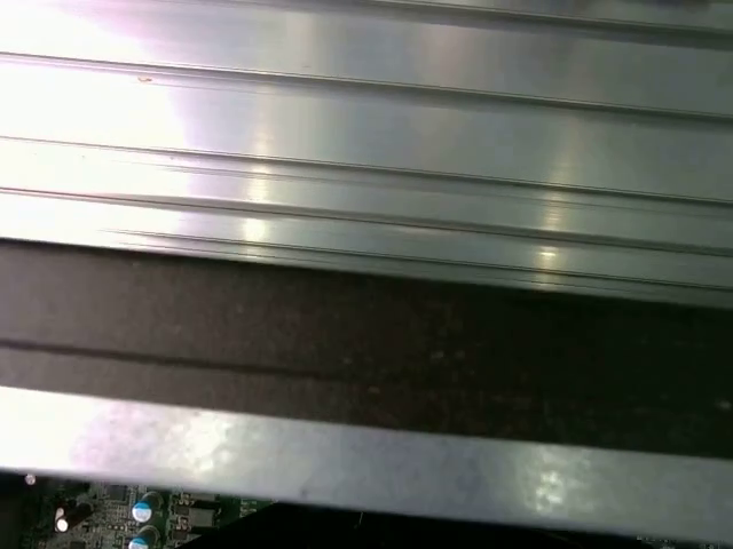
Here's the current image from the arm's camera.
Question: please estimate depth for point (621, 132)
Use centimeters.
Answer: 20.4 centimeters

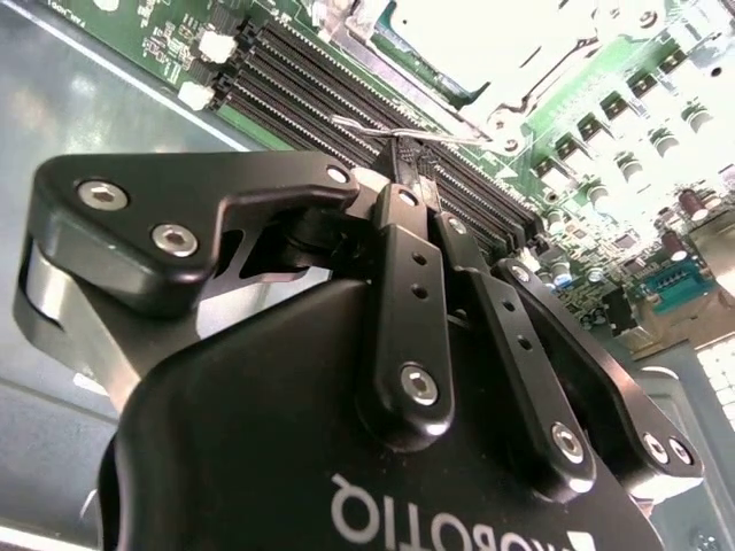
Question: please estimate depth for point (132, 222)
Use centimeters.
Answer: 7.3 centimeters

